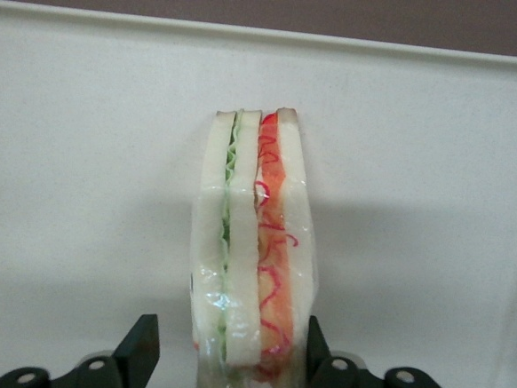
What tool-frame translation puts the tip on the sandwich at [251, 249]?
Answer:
right 10 mm, then up 44 mm, then back 23 mm
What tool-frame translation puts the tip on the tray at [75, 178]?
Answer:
left 94 mm, then up 68 mm, then forward 51 mm
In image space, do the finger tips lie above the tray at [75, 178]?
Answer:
no
